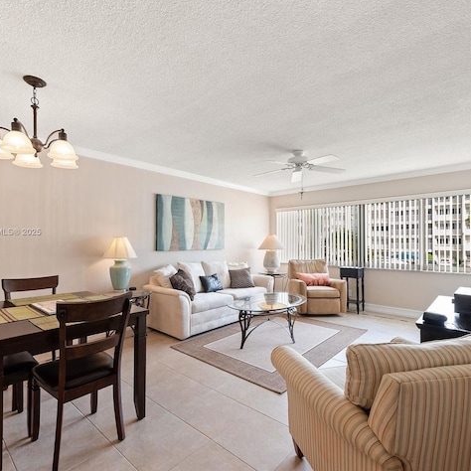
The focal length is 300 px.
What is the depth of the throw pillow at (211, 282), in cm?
464.1
